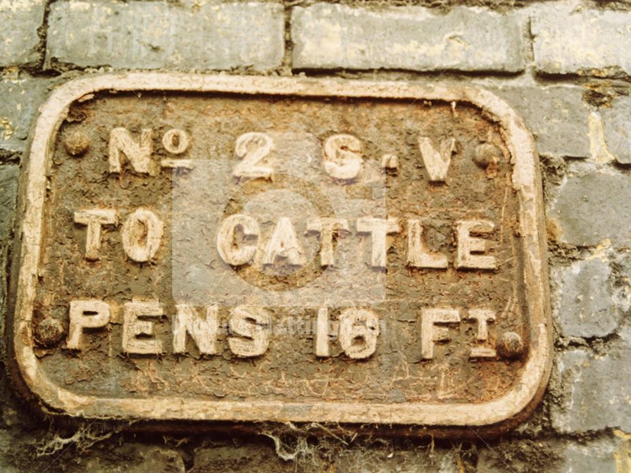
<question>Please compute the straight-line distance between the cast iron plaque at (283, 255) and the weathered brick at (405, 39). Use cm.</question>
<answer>Roughly 24.6 cm</answer>
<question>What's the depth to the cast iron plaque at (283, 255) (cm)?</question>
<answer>Roughly 82.4 cm</answer>
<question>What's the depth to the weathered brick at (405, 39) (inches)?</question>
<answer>Roughly 34.8 in</answer>
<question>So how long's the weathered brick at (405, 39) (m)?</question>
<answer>Roughly 0.224 m</answer>
